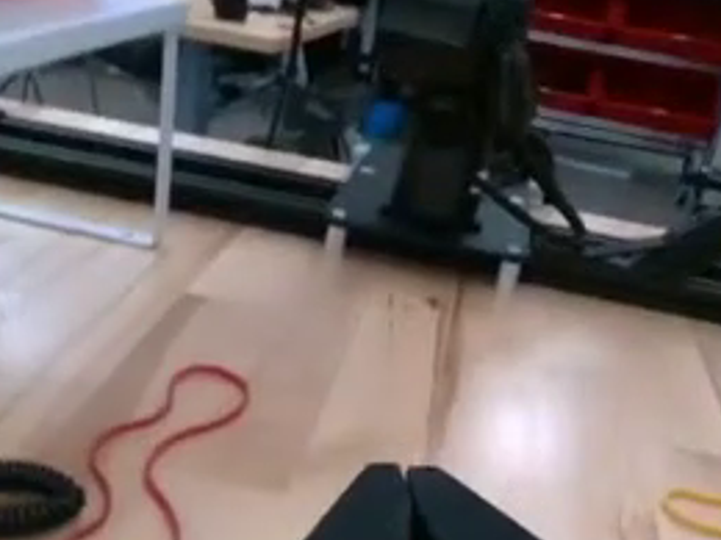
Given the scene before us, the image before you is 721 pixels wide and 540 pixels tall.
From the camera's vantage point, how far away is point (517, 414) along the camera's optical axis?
1.333ft

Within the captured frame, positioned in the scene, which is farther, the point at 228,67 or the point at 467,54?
the point at 228,67

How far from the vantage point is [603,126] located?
3.921 meters

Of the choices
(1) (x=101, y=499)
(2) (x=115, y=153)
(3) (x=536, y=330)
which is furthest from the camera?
(2) (x=115, y=153)

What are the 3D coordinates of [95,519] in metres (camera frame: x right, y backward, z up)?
(-0.089, -0.291, -0.083)

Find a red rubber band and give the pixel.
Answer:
(148, 474)

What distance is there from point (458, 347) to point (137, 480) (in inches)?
7.78

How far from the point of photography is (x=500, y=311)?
20.09 inches

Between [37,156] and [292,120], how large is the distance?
177.1 cm

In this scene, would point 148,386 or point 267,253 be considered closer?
point 148,386

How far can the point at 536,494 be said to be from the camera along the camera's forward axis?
1.142 ft

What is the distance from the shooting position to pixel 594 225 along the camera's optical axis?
67.0 cm

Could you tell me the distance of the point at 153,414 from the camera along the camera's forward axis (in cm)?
35.7

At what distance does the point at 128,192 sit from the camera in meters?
0.585

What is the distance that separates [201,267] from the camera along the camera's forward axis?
1.650 ft

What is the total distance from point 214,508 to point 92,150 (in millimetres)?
376

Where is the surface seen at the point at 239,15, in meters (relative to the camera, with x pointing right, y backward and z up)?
(-0.249, -1.881, 0.516)

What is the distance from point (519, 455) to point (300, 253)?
219mm
